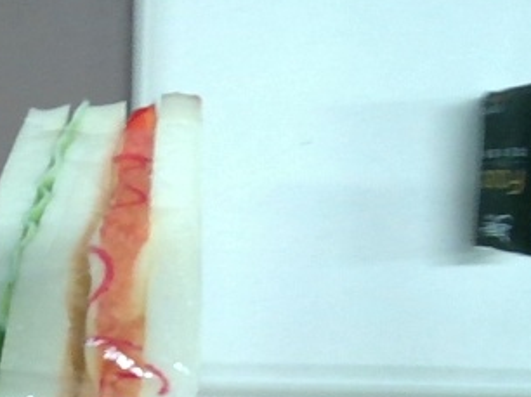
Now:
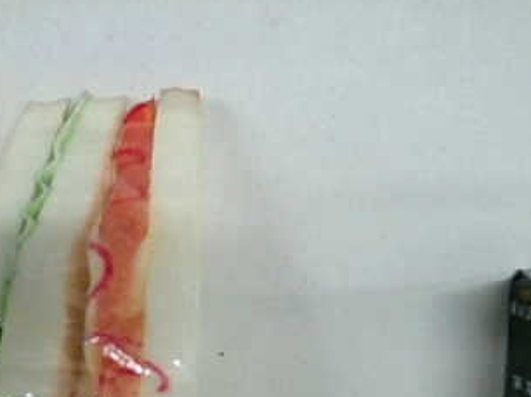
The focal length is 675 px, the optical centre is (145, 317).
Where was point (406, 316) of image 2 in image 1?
[422, 119]
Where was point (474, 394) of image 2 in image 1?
[462, 171]
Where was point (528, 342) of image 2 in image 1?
[495, 128]
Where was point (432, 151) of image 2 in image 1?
[440, 14]
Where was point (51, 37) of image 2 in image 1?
out of view
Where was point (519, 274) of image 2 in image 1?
[491, 92]
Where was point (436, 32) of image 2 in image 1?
out of view
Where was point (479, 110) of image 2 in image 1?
out of view
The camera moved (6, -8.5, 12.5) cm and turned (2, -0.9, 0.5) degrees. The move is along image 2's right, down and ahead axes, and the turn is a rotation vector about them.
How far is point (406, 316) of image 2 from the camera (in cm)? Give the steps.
Match in image 1: (422, 119)
Lens distortion: small
Without the rotation = (422, 119) rotated by (-2, 0.9, -0.5) degrees = (430, 141)
Shift in y = 141 - 316 = -175 px
Pixels from centre = 141 - 317 = -176 px
Depth = (focal length × move down - pixels from centre × move ahead) / shift = (675 × (-8.5) - (-176) × 12.5) / (-175) = (-5737.5 - (-2200)) / (-175) = -3537.5 / (-175) = 20.2 cm
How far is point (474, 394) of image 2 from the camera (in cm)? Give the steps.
Match in image 1: (462, 171)
Lens distortion: small
Without the rotation = (462, 171) rotated by (-2, 0.9, -0.5) degrees = (472, 192)
Shift in y = 192 - 394 = -202 px
Pixels from centre = 192 - 317 = -125 px
Depth = (focal length × move down - pixels from centre × move ahead) / shift = (675 × (-8.5) - (-125) × 12.5) / (-202) = (-5737.5 - (-1562.5)) / (-202) = -4175 / (-202) = 20.7 cm
